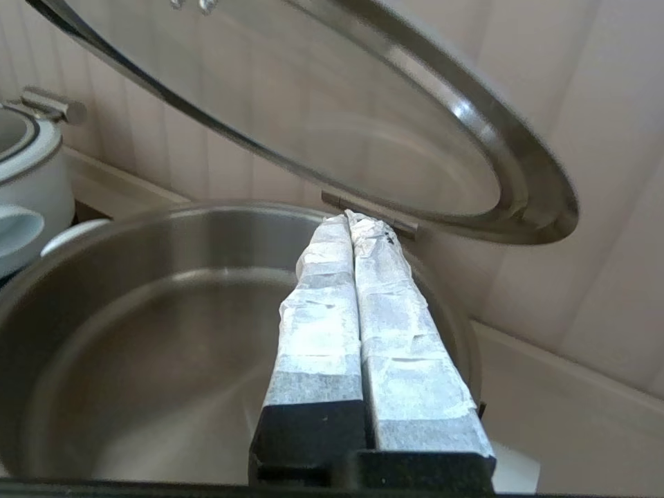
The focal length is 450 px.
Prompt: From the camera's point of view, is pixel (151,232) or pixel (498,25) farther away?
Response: pixel (151,232)

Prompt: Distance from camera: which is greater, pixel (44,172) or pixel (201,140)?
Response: pixel (201,140)

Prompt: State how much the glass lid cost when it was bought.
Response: I can't tell from the photo what the lid cost.

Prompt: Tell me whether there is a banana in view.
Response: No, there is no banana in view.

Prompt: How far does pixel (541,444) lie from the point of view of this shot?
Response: 0.358 meters

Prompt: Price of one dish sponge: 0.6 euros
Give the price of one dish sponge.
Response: 0.6 euros

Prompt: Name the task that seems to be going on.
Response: Opening or closing a pot's lid.

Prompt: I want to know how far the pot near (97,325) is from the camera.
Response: 0.371 meters

